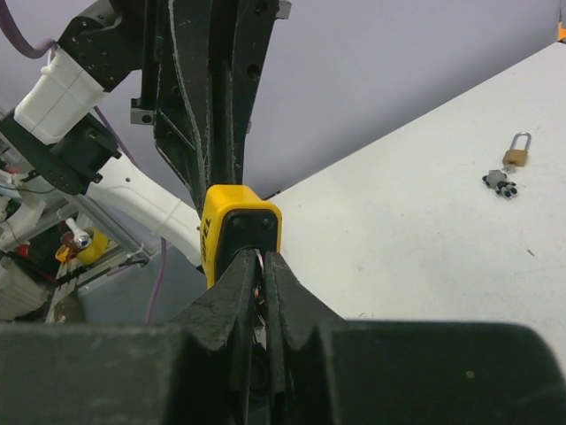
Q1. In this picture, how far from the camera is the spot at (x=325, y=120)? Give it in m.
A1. 0.82 m.

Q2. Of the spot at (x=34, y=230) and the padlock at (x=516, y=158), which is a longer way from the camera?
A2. The spot at (x=34, y=230).

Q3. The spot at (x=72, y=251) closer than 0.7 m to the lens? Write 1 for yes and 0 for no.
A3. 0

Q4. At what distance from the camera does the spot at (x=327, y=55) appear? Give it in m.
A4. 0.74 m.

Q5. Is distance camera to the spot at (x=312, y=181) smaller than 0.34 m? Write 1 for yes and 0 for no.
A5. 0

